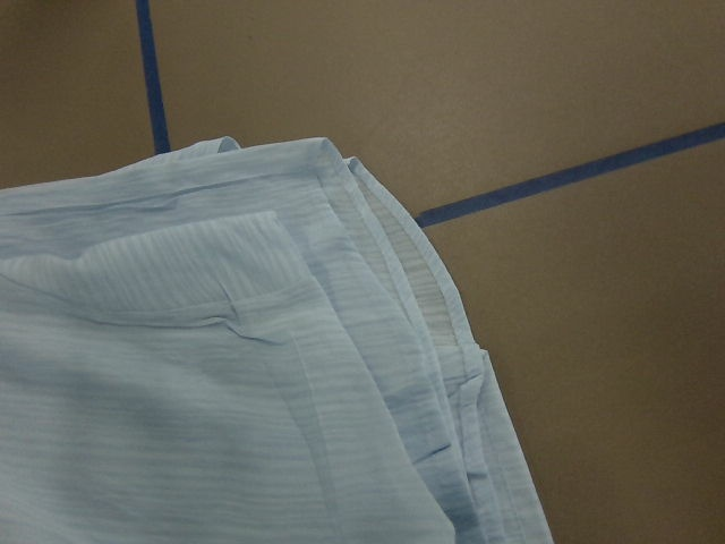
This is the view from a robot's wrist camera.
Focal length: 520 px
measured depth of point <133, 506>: 23.5 cm
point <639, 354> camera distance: 24.7 cm
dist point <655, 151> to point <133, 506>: 32.8 cm
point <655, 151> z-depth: 30.0 cm
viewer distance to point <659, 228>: 27.7 cm
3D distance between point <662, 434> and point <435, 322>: 11.1 cm
